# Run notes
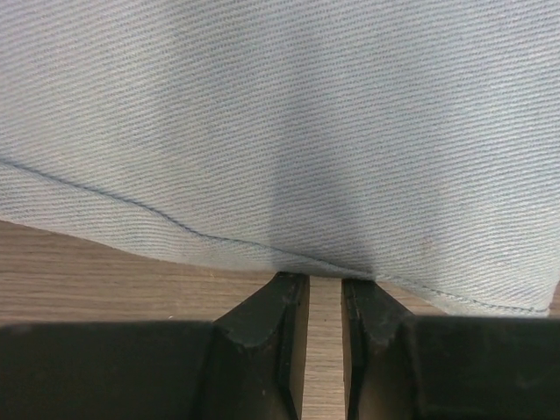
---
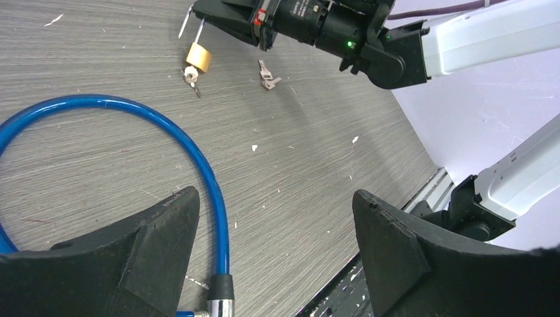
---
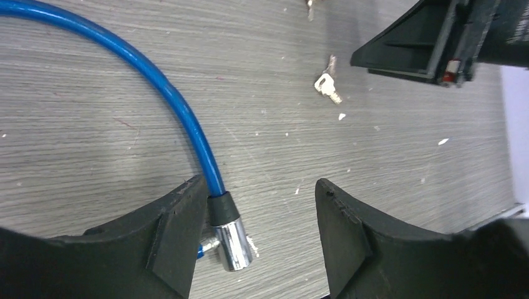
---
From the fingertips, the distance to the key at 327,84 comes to 19.3 cm.
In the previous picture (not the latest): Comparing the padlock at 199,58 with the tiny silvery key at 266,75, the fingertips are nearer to the padlock.
